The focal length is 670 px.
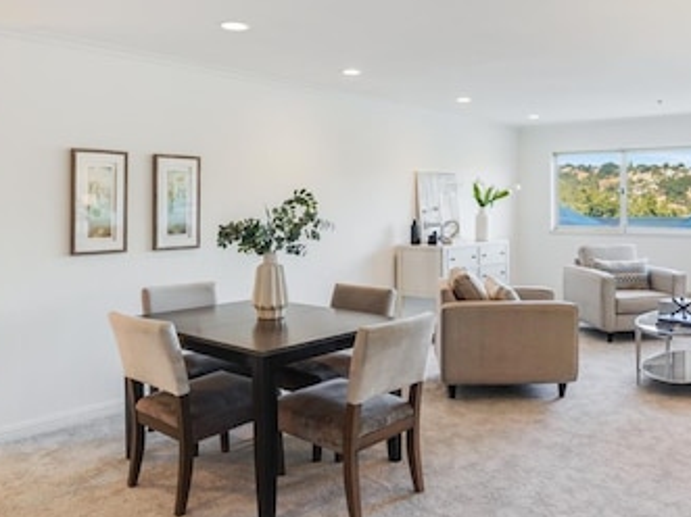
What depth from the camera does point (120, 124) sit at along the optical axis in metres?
4.53

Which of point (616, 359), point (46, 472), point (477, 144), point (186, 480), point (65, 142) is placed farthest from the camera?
point (477, 144)

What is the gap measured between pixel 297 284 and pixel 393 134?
6.30ft

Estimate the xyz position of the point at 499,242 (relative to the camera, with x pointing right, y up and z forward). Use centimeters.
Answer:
(183, 20, 770)

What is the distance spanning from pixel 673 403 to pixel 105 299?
12.5 ft

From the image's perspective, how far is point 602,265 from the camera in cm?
687

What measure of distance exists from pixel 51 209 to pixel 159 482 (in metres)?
1.85

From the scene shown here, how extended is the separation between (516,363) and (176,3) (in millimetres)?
3080

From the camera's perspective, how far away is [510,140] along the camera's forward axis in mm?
8533

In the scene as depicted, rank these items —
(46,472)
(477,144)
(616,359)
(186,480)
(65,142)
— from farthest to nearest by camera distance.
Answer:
(477,144), (616,359), (65,142), (46,472), (186,480)

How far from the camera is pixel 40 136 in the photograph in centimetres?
418

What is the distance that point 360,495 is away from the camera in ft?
10.1

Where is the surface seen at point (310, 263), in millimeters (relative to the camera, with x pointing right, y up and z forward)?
(-283, -29, 5787)

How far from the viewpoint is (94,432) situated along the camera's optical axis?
13.9ft

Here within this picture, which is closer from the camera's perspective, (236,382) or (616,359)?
(236,382)

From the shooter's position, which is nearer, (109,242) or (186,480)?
(186,480)

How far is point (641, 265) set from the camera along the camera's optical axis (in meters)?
6.84

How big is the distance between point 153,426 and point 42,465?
92 cm

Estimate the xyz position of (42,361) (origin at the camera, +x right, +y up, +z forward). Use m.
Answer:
(-1.81, -0.61, 4.29)

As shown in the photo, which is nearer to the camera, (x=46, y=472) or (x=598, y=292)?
(x=46, y=472)

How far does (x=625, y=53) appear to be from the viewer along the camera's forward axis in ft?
14.0

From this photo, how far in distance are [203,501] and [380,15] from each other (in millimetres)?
2579

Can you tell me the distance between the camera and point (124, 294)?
15.2ft
